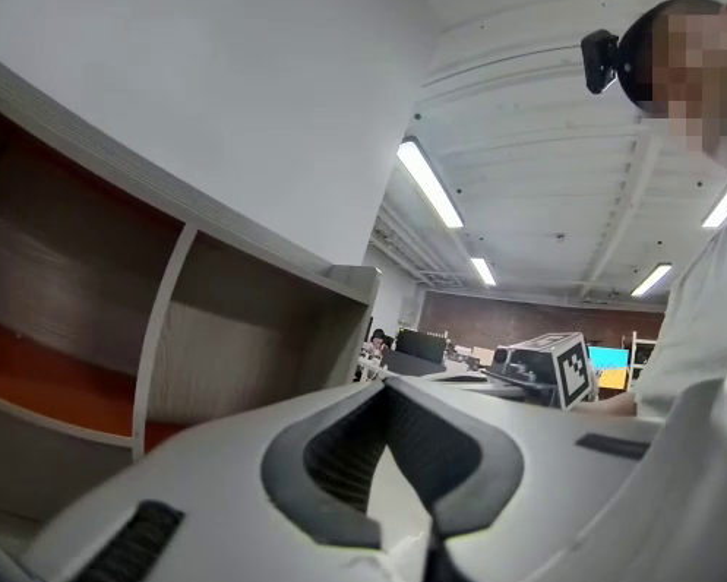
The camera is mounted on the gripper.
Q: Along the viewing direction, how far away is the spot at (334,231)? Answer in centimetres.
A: 43.8 centimetres
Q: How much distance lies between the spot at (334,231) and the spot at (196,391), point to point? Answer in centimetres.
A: 37.2 centimetres
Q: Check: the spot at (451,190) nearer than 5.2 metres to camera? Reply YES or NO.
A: YES
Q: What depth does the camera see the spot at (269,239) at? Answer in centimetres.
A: 32.1 centimetres
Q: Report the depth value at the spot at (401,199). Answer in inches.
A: 104.8 inches
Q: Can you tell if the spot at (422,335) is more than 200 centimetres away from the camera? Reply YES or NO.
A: YES
